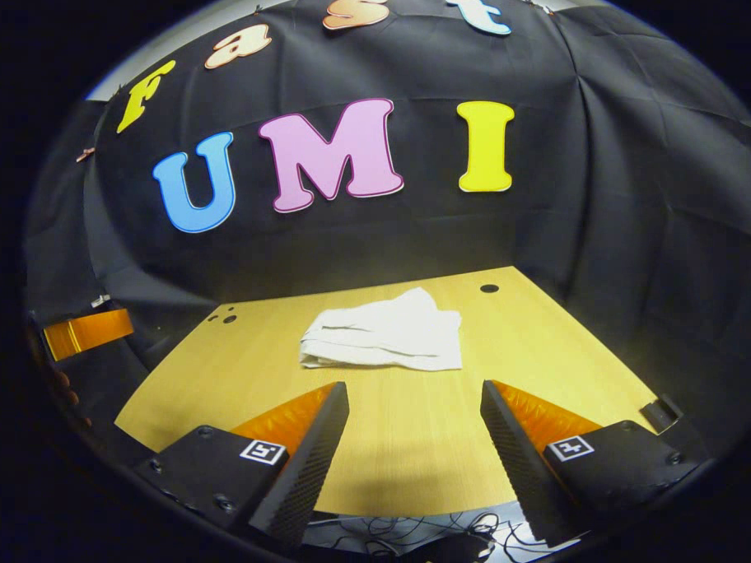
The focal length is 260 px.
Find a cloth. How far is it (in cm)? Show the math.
Pixel: (397, 331)
Edge pixels: (309, 326), (458, 330)
Size in the image = √((458 − 309)² + (330 − 326)²) = 149 px
Real size ≈ 33.8 cm
Distance = focal length × real size / size in the image = 260 × 33.8 / 149 = 59.0 cm
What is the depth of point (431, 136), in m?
0.621
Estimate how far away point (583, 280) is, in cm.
79.8
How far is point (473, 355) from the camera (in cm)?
50.6
